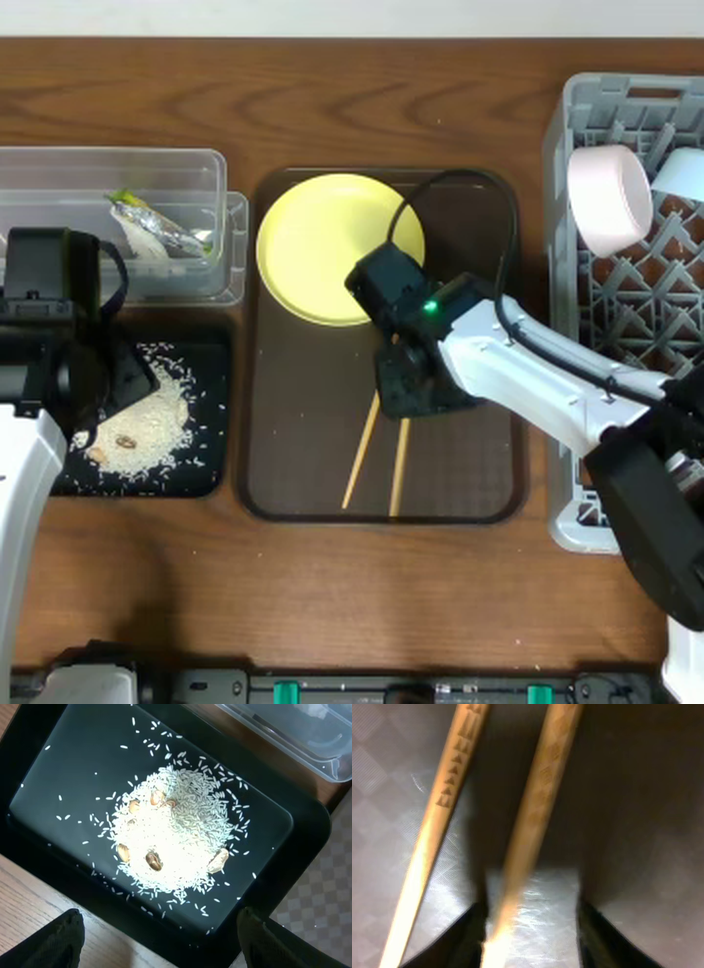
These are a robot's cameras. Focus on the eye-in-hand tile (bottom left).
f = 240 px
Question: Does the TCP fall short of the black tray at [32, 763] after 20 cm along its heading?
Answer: no

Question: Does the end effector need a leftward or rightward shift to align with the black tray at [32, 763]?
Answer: left

